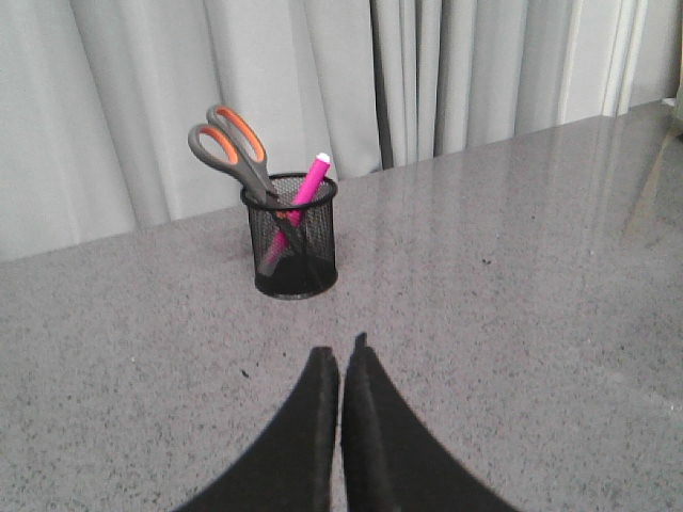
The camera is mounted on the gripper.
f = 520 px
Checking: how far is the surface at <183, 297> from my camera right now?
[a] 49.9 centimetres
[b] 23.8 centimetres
[a]

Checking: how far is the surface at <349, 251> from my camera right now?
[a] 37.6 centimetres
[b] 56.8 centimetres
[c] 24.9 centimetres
[b]

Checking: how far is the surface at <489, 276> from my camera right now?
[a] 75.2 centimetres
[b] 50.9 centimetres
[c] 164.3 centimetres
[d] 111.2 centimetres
[b]

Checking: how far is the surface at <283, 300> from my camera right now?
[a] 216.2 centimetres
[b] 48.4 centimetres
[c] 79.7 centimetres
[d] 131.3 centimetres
[b]

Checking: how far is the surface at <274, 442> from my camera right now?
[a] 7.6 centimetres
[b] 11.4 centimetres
[a]

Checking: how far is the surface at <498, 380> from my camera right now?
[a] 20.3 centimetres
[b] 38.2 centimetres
[b]

